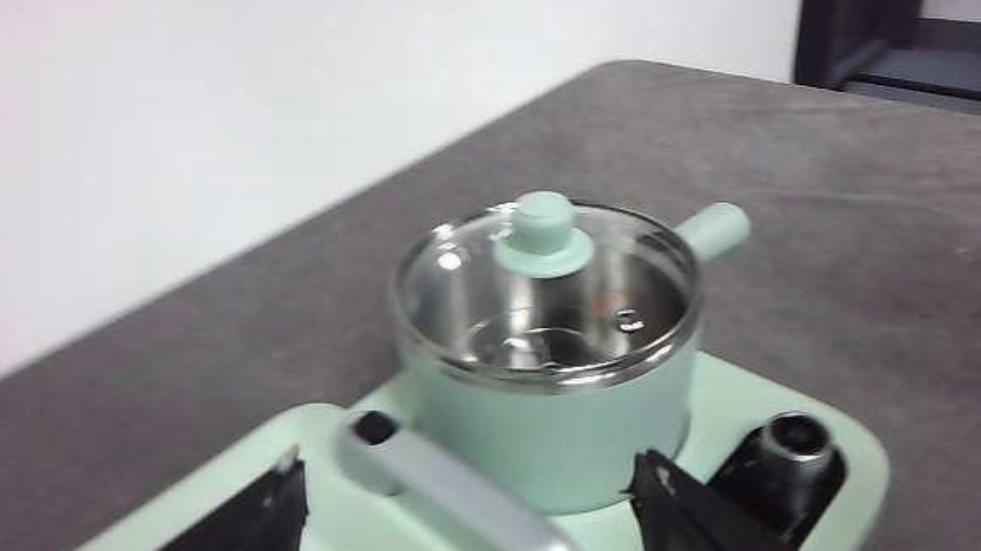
### How far away is the lid at pixel (546, 290) from the hand's fingertips? I need it in cm. Roughly is fine. Leave out the unit.
26

